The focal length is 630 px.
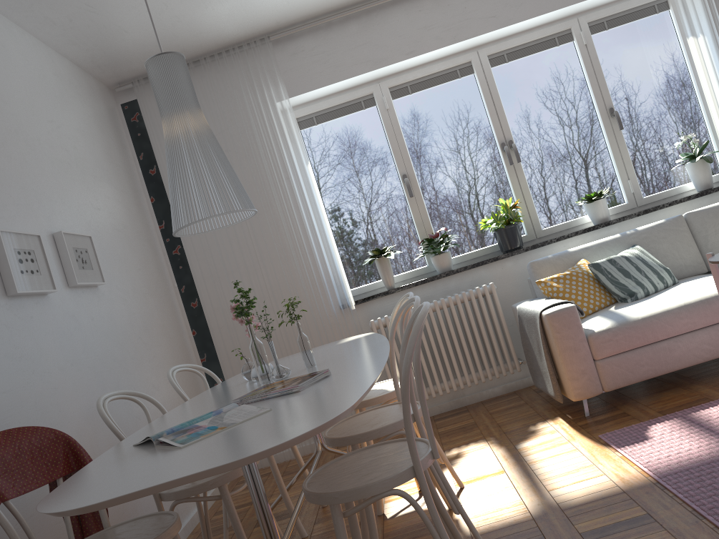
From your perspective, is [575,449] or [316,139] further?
[316,139]

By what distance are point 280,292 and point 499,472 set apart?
6.86ft

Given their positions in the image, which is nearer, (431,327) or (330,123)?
(431,327)

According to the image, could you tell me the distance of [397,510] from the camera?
2857 mm

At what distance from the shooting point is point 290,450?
441 centimetres

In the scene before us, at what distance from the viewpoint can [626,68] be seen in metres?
4.67

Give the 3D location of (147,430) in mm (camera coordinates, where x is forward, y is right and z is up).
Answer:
(2136, -718, -545)

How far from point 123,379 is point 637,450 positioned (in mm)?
2507

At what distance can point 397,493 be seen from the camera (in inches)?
65.7

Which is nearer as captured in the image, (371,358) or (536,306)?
(371,358)

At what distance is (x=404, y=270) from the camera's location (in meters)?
4.73

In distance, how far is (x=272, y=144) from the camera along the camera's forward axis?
446 centimetres

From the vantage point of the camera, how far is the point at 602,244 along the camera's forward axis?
4084 mm

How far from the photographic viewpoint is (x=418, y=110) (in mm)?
4737

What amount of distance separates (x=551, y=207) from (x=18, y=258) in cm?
351

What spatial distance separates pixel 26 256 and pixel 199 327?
1924mm

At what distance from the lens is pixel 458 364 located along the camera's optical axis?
4.45 metres

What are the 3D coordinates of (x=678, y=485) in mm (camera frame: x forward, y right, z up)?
(2223, 1127, -764)

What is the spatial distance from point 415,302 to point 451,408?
2241mm

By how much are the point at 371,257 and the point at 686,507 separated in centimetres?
274

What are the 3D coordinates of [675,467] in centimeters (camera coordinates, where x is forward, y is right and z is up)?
(238, 119, -75)

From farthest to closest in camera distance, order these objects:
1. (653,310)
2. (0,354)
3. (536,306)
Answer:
1. (536,306)
2. (653,310)
3. (0,354)

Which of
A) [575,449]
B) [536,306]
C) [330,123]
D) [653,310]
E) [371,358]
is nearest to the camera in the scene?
[371,358]
